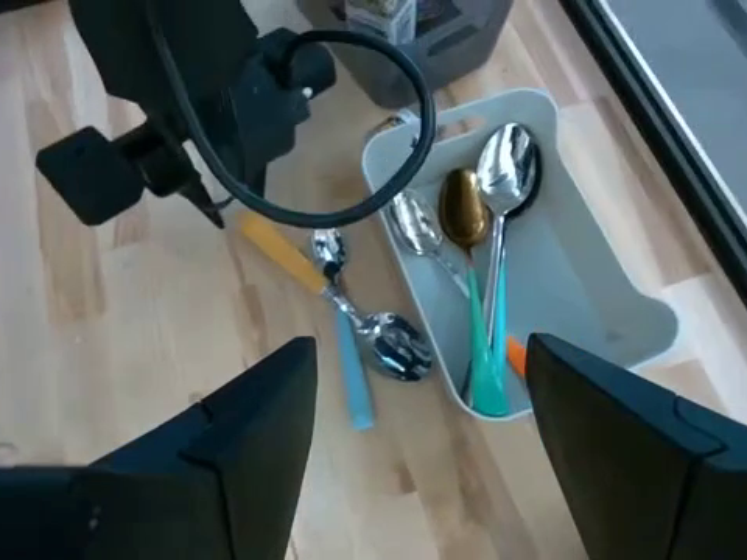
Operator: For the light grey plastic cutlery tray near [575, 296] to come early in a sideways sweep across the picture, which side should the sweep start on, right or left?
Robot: Right.
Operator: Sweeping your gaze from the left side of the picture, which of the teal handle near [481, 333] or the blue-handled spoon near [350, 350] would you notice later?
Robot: The teal handle.
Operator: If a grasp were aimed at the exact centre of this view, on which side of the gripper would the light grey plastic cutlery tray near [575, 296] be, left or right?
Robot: Right.
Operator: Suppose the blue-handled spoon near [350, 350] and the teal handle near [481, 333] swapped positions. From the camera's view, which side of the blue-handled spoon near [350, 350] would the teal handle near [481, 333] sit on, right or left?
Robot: Left.
